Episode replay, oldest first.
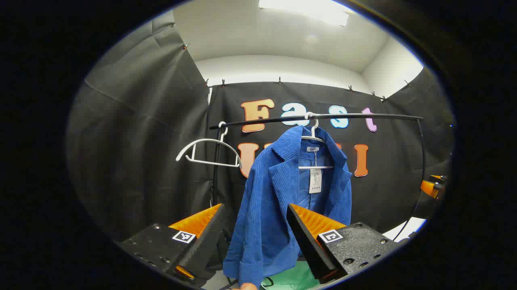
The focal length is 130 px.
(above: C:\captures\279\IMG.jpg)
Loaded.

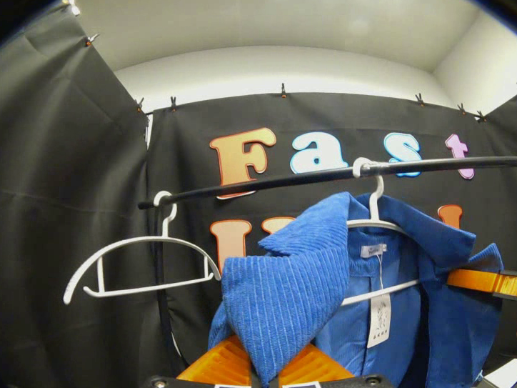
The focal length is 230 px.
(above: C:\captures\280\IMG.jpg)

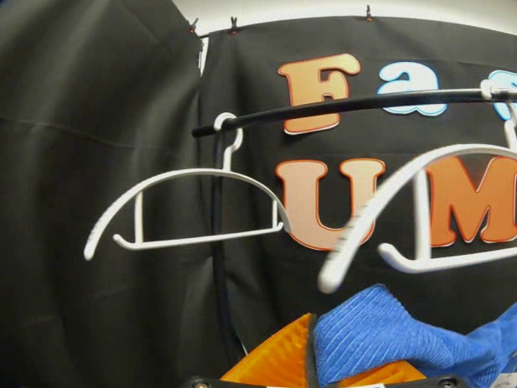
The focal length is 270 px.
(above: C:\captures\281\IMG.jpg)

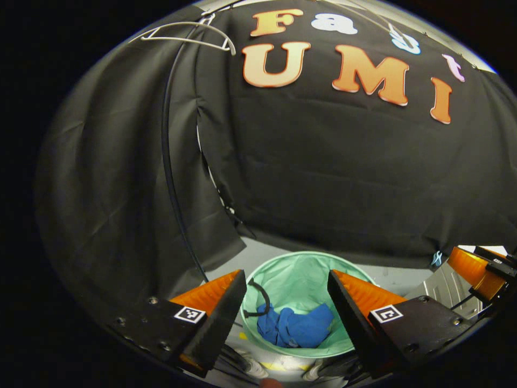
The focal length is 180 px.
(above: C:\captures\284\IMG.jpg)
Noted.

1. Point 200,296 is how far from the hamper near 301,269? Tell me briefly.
I'd say 485 millimeters.
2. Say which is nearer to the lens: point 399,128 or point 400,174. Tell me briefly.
Point 399,128 is closest.
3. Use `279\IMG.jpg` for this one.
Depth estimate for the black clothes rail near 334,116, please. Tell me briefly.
Depth: 357 millimeters.
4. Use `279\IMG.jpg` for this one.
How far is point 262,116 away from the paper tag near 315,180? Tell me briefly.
Just about 793 millimeters.
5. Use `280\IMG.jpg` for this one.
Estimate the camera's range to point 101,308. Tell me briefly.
The depth is 472 millimeters.
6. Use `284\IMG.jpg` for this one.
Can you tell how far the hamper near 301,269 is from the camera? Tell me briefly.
About 498 millimeters from the camera.
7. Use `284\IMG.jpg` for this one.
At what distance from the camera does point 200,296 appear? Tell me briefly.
Estimated at 93 millimeters.
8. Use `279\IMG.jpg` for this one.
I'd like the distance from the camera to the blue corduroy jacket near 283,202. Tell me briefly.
Estimated at 227 millimeters.
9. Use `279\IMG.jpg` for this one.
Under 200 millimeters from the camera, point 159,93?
No
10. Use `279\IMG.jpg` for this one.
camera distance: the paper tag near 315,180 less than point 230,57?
Yes
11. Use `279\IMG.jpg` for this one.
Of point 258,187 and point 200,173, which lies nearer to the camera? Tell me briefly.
That's point 258,187.
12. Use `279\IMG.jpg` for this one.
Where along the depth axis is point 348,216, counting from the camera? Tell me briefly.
The depth is 288 millimeters.
